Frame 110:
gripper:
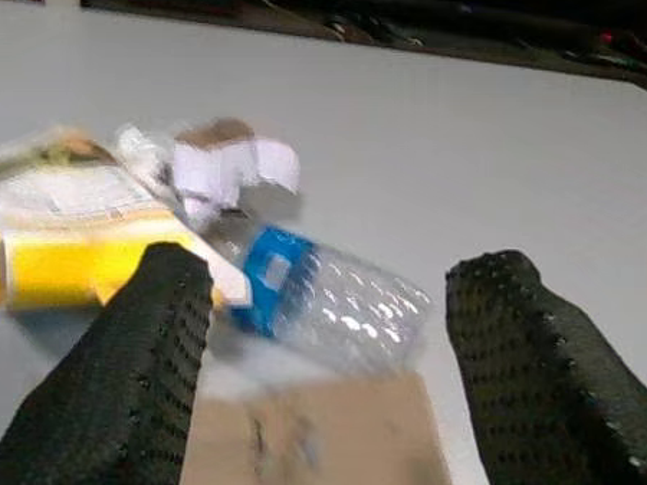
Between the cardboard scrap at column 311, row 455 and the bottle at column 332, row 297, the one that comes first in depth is the cardboard scrap.
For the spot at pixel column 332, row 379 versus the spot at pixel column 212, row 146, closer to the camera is the spot at pixel column 332, row 379.
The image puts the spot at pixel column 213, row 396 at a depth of 0.252 m.
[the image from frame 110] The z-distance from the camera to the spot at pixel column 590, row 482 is 0.065 m.
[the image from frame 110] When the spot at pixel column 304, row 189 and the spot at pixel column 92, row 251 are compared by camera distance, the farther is the spot at pixel column 304, row 189.
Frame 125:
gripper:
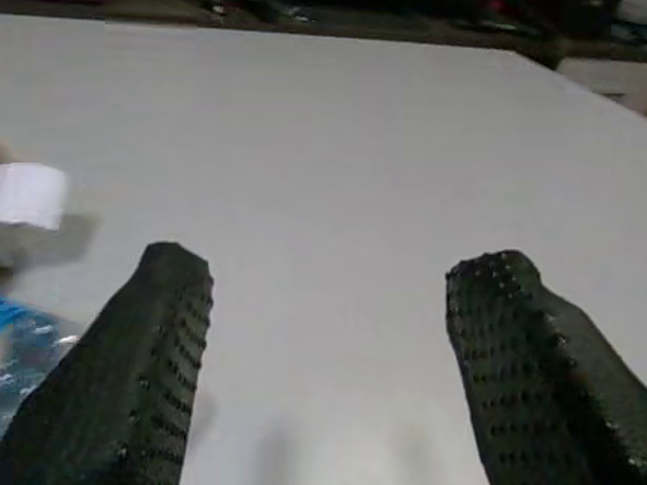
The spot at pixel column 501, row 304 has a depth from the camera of 0.088 m.
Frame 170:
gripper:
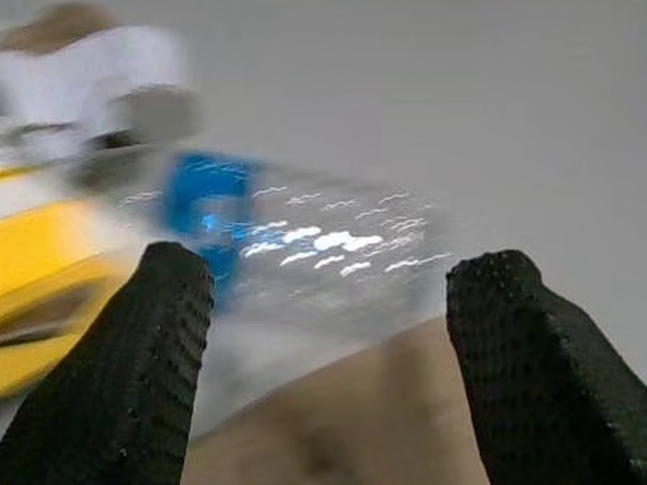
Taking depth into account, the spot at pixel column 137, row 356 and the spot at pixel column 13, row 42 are 0.233 m apart.
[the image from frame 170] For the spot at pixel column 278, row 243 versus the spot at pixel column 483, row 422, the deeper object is the spot at pixel column 278, row 243.
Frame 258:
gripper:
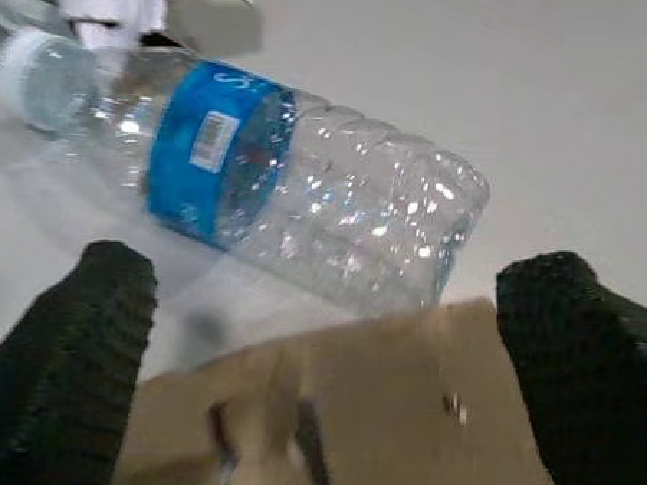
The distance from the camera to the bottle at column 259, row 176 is 0.162 m.
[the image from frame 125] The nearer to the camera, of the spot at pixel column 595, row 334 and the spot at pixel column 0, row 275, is the spot at pixel column 595, row 334.
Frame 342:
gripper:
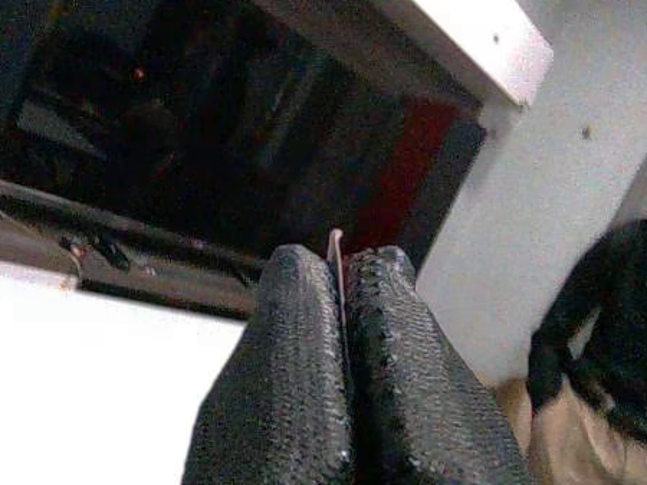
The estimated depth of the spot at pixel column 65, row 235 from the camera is 1.277 m.
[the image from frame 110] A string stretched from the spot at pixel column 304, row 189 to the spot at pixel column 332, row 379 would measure 0.196 m.
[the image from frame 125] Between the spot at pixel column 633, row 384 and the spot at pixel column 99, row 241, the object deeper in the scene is the spot at pixel column 99, row 241.
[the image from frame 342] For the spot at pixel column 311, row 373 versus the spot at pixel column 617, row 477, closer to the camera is the spot at pixel column 311, row 373.
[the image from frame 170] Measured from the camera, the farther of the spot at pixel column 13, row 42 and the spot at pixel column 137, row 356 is the spot at pixel column 13, row 42.
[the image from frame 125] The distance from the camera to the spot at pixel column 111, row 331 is 0.072 m.
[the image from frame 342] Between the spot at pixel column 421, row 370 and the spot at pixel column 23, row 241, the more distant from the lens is the spot at pixel column 23, row 241.
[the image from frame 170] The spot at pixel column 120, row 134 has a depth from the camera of 0.228 m.
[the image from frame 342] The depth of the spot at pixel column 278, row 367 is 0.065 m.
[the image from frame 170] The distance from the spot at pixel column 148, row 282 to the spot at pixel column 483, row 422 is 0.055 m.
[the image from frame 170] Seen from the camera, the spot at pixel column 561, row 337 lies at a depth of 0.073 m.
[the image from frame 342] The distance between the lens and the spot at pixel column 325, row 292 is 0.081 m.
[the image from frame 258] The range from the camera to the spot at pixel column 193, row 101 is 0.157 m.
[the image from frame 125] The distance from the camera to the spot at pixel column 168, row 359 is 0.075 m.
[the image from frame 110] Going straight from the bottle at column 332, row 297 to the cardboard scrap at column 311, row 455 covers 0.074 m.
